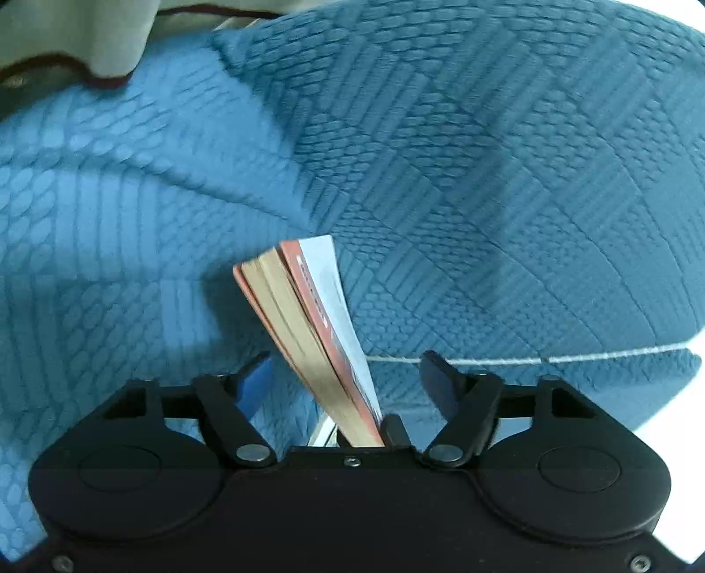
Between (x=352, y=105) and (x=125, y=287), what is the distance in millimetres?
196

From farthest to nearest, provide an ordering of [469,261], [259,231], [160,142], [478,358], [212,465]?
[478,358], [469,261], [259,231], [160,142], [212,465]

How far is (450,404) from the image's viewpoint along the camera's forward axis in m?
0.107

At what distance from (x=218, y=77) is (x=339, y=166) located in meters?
0.124

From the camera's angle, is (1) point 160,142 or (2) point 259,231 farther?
(2) point 259,231

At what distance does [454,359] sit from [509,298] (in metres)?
0.109

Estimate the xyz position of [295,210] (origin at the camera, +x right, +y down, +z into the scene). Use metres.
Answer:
(-0.046, -0.056, 0.278)

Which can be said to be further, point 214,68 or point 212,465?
point 214,68

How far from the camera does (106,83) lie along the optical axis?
101mm

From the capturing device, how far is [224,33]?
173mm

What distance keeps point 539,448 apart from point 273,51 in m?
0.248

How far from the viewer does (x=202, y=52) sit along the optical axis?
0.169 m

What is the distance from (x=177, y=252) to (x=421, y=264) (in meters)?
0.215

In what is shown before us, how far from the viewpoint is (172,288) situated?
16.8 centimetres

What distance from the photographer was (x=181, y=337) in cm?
17.5

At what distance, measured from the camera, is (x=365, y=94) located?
0.211 meters

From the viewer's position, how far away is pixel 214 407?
0.076 metres

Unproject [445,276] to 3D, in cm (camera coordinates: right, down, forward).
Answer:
(9.2, 0.1, 30.3)

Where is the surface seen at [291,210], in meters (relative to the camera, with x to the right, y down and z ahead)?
(-0.048, -0.054, 0.270)

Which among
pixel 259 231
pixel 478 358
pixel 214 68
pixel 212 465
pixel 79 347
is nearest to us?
pixel 212 465

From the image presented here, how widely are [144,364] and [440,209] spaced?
0.244m

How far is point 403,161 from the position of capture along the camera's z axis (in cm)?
24.4

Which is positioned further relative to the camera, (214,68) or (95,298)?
(214,68)
